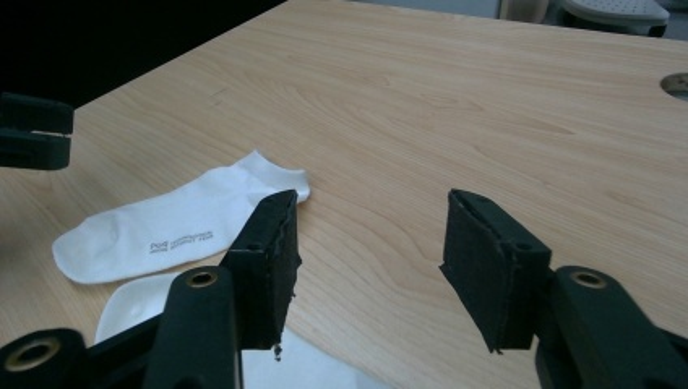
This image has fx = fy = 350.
**Question:** From this vantage point, how far off is pixel [216, 112] (cm)?
**Answer:** 37.0 cm

**Question:** From this vantage point, how far off is pixel [85, 318] (cm)?
**Answer:** 21.7 cm

**Question:** From this vantage point, how far off is pixel [610, 350] (cm)?
**Answer:** 5.0 cm

**Question:** From this vantage point, how far off is pixel [219, 252] (cm)?
**Answer:** 23.7 cm

**Question:** From this vantage point, how far off is pixel [546, 96] (cm)?
**Answer:** 30.7 cm

